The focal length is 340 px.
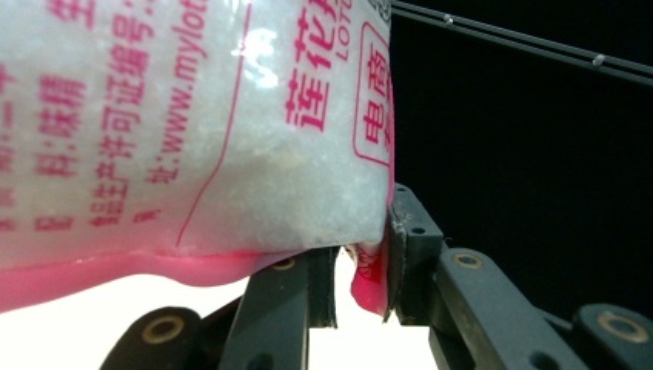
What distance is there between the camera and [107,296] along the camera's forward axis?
179 millimetres

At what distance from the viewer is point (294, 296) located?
62 millimetres

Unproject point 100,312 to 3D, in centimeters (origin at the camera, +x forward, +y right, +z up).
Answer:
(16.9, -11.5, -6.5)

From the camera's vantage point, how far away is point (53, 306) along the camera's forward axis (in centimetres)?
16.2

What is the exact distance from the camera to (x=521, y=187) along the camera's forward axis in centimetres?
32.2

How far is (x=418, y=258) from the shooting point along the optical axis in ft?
0.254

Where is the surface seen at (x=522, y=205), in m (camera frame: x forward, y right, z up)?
(0.324, 0.191, -0.020)

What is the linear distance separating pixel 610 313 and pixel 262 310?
0.061 m

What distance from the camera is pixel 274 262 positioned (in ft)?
0.232

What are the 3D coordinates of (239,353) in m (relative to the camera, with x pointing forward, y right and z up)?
(0.049, -0.013, -0.025)

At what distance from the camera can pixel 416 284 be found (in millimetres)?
79

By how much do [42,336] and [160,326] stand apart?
0.453 ft

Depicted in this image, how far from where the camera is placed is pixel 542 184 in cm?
31.5

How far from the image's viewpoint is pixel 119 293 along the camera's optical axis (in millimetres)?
184

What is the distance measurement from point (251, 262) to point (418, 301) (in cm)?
4.1
